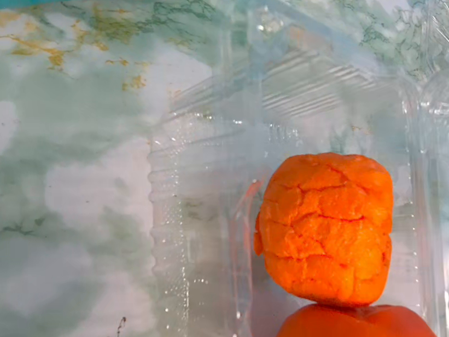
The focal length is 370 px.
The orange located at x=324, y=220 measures 54 millimeters across.
